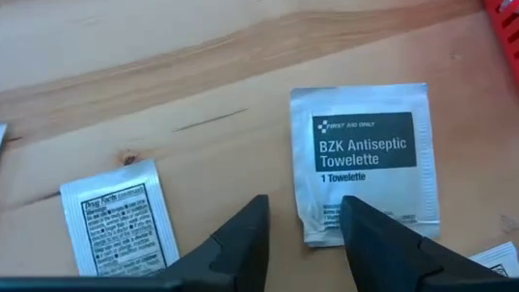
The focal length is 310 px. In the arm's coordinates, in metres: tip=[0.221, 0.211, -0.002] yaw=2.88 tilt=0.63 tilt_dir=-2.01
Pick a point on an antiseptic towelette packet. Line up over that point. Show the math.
Antiseptic towelette packet: at (366, 157)
Where the gripper would land: (311, 215)
Gap right in the picture ≈ 0.017 m
Gap up in the picture ≈ 0.018 m
Picture right, in the arm's axes = (cos(yaw), sin(yaw)) = (cos(2.88), sin(2.88)) = (-0.966, 0.259)
Picture up, in the arm's axes = (-sin(yaw), cos(yaw)) = (-0.259, -0.966)
Move = gap right × picture right + gap up × picture up = 0.017 × (-0.966, 0.259) + 0.018 × (-0.259, -0.966) = (-0.021, -0.013) m
Target = tip + move = (0.221, 0.211) + (-0.021, -0.013) = (0.200, 0.198) m
Length of the move = √((-0.021)² + (-0.013)²) = 0.025 m
Lined up already (within 0.02 m)? 0.025 ≥ 0.02, so no
